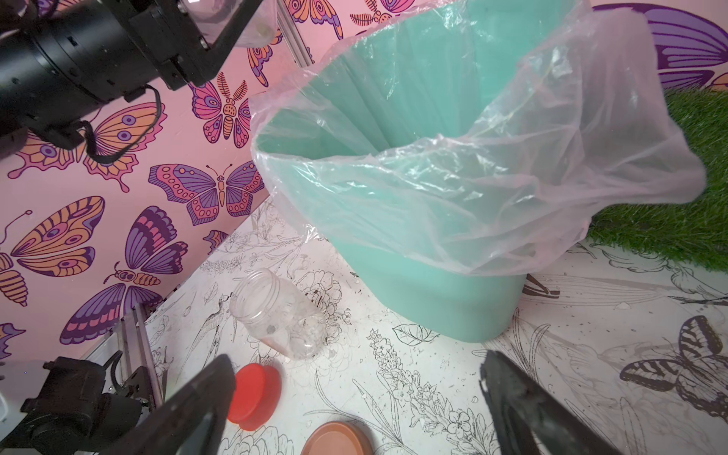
Question: Hand placement for shoving the empty jar toward the gripper: right or left side of it, from the camera's view?
Answer: Left.

Question: If the gripper must move away from the empty jar, should it shift left or right in this view?
Answer: Right.

